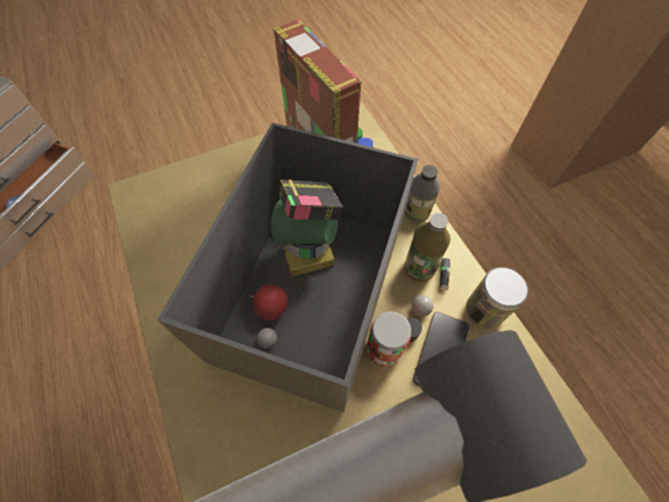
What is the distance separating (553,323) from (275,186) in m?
1.371

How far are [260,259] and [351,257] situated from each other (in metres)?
0.184

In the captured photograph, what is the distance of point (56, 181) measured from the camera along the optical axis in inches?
71.09

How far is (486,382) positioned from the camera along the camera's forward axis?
0.223m

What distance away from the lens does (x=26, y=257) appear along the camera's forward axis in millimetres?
1767

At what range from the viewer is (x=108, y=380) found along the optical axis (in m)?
1.509

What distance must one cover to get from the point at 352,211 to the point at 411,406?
0.612m

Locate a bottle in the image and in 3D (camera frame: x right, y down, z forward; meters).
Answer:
(428, 248), at (0.160, -0.004, 0.682)

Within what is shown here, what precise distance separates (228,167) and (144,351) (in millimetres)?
994

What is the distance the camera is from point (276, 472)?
0.825 feet

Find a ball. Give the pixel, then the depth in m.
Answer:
(422, 305), 0.722 m

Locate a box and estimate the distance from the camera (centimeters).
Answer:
(316, 85), 67.9 centimeters

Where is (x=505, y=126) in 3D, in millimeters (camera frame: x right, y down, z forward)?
(928, -678, 2170)

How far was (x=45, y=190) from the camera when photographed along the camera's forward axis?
5.808 feet

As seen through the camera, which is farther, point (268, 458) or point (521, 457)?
point (268, 458)

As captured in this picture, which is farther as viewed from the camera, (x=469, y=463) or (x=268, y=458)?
(x=268, y=458)

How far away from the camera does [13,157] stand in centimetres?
167.2

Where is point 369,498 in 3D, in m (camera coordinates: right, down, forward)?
(0.020, 0.140, 0.227)

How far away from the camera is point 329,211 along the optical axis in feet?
2.071

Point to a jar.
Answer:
(388, 339)
